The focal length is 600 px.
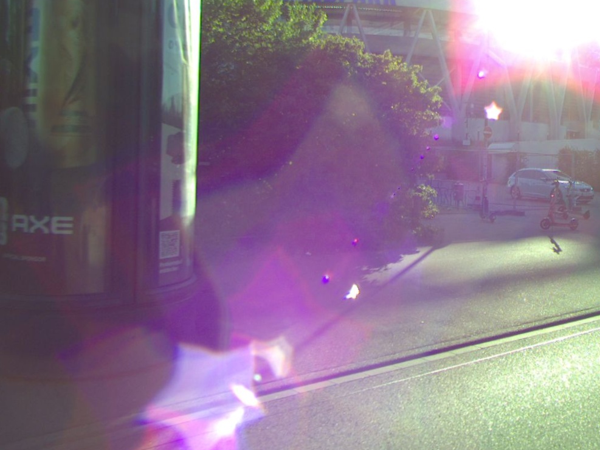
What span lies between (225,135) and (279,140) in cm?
98

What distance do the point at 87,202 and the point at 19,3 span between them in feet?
4.78

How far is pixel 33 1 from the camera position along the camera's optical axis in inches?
180

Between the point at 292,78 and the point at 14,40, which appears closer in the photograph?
the point at 14,40

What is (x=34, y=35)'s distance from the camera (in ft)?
15.0

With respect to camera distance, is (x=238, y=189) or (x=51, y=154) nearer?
(x=51, y=154)

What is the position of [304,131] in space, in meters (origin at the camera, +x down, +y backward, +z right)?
(-1.56, -10.46, 0.10)

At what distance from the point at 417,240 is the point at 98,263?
7.87 m

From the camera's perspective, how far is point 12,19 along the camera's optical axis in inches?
182

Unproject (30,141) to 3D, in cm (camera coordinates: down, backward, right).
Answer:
(-59, -467, -189)

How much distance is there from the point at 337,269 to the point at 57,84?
511cm

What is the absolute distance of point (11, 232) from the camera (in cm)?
476

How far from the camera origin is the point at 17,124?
4.69 meters

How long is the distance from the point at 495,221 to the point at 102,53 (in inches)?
517

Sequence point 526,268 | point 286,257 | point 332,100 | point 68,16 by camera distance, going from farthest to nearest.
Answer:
1. point 332,100
2. point 286,257
3. point 526,268
4. point 68,16

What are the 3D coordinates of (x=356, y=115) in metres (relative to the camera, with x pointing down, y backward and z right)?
(-1.87, -10.67, 1.02)

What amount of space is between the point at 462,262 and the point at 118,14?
653 cm

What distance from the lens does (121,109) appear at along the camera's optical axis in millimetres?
4600

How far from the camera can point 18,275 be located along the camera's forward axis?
4748mm

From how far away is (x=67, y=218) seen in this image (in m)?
4.65

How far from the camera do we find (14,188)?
15.7ft

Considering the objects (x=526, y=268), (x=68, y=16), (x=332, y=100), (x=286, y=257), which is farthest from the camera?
(x=332, y=100)

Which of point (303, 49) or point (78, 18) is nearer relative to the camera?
point (78, 18)
